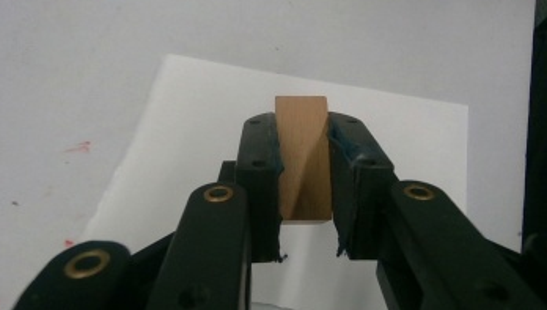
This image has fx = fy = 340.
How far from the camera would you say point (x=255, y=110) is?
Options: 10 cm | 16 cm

16 cm

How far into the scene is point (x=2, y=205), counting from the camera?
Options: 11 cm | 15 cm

15 cm

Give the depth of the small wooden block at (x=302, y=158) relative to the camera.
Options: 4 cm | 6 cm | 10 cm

10 cm

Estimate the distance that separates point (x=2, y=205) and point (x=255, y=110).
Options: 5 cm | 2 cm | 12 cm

12 cm

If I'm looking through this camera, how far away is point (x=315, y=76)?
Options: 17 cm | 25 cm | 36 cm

17 cm

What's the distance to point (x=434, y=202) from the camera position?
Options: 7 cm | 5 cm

7 cm

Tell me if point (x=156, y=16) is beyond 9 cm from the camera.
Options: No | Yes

Yes

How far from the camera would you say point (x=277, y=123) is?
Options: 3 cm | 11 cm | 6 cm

11 cm

